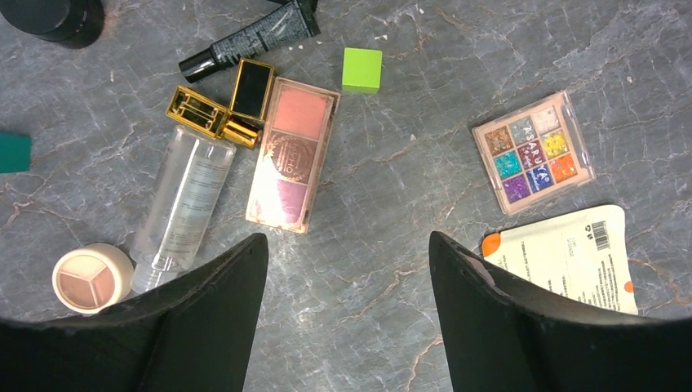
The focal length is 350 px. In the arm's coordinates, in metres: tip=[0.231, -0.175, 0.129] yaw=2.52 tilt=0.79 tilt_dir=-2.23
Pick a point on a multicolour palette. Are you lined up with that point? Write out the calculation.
Multicolour palette: at (534, 154)
Where the gripper would land if it went straight down: (343, 208)
Offset right in the image ≈ 0.140 m
Offset up in the image ≈ 0.038 m
Image right, in the arm's axes = (cos(yaw), sin(yaw)) = (cos(2.52), sin(2.52)) = (-0.813, 0.582)
Image up, in the arm's axes = (-sin(yaw), cos(yaw)) = (-0.582, -0.813)
Move = offset right * image right + offset up * image up = 0.140 * (-0.813, 0.582) + 0.038 * (-0.582, -0.813) = (-0.136, 0.051) m
New position = tip + move = (0.231, -0.175) + (-0.136, 0.051) = (0.095, -0.124) m
Distance to move = sqrt((-0.136)^2 + 0.051^2) = 0.145 m
Lined up (within 0.02 m)? 0.145 >= 0.02, so no
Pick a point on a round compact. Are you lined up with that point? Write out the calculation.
Round compact: at (92, 271)
Where the gripper would land if it went straight down: (343, 208)
Offset right in the image ≈ -0.183 m
Offset up in the image ≈ -0.043 m
Image right, in the arm's axes = (cos(yaw), sin(yaw)) = (cos(2.52), sin(2.52)) = (-0.813, 0.582)
Image up, in the arm's axes = (-sin(yaw), cos(yaw)) = (-0.582, -0.813)
Move = offset right * image right + offset up * image up = -0.183 * (-0.813, 0.582) + (-0.043) * (-0.582, -0.813) = (0.174, -0.072) m
New position = tip + move = (0.231, -0.175) + (0.174, -0.072) = (0.405, -0.247) m
Distance to move = sqrt(0.174^2 + (-0.072)^2) = 0.188 m
Lined up (within 0.02 m)? 0.188 >= 0.02, so no
